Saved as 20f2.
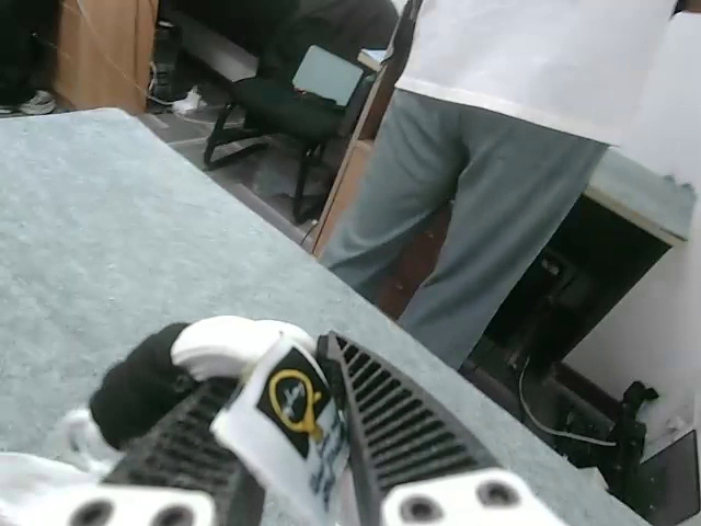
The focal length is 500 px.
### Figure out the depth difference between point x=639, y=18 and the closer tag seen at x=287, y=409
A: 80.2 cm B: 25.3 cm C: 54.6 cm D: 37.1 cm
C

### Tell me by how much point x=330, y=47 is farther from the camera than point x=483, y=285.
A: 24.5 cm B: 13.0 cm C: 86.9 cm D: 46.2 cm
C

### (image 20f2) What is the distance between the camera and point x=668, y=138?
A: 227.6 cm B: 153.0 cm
B

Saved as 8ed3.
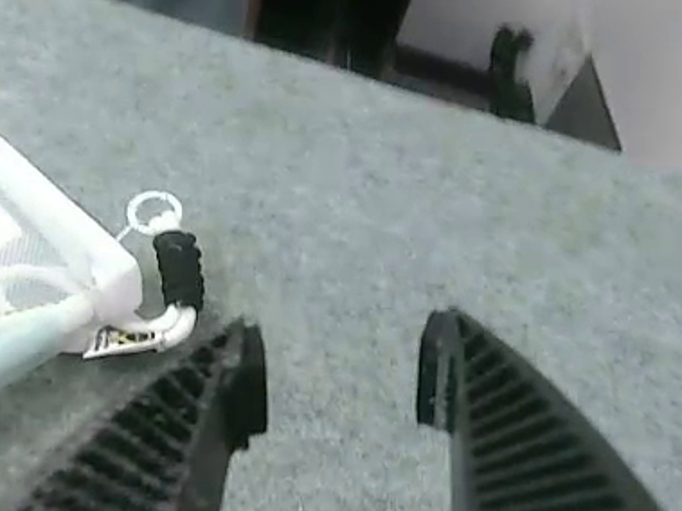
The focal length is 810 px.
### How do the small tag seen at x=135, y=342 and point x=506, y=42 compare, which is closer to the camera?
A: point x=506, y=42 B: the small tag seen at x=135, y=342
B

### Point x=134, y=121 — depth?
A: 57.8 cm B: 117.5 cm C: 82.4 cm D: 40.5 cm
D

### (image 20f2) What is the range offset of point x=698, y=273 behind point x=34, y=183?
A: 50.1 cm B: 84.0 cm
B

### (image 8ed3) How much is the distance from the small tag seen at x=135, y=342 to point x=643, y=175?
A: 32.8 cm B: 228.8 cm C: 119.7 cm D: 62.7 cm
A

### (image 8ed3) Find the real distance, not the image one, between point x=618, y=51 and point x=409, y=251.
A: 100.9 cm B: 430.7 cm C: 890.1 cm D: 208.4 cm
A

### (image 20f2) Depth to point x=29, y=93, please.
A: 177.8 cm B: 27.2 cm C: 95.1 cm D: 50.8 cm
A

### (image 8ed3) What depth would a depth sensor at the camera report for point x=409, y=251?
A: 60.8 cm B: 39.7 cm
B

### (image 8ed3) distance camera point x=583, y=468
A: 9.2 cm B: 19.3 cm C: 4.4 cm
A

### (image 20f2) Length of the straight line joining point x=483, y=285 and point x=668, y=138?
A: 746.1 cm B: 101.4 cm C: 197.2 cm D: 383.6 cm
B

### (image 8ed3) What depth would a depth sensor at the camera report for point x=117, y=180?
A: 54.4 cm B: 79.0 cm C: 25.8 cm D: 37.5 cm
D

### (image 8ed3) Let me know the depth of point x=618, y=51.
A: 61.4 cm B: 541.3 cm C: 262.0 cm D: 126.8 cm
D

